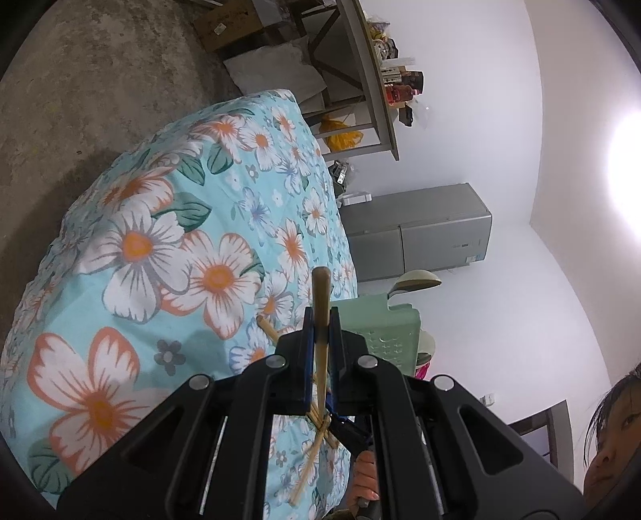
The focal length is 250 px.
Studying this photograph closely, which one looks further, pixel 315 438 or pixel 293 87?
pixel 293 87

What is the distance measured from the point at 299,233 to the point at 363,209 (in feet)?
7.129

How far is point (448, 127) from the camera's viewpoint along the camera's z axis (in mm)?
1918

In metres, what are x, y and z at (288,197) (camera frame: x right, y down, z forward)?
(-0.037, -0.064, 0.267)

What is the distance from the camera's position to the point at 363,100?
4.710 feet

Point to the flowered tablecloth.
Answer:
[160, 260]

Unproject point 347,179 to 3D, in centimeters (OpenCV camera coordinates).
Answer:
(24.1, -71.1, 222.2)

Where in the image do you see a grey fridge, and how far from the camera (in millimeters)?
(421,236), 2055 millimeters

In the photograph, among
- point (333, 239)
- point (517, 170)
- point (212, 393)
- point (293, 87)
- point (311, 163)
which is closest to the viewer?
point (212, 393)

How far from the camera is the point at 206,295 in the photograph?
0.421 feet

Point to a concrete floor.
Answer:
(80,100)

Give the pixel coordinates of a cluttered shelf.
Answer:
[376,80]

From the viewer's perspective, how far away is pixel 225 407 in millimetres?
61

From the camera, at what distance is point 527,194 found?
2.230m

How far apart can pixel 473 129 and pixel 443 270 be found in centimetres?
152.8

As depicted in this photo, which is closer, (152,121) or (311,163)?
(311,163)

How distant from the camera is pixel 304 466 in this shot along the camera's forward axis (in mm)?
197

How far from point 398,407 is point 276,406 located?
3.7 cm

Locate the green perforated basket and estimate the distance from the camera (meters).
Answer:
(384, 332), 0.288 meters

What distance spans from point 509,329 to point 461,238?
0.988 m

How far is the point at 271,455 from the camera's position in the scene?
0.484 ft

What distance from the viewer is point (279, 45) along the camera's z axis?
2.910 feet
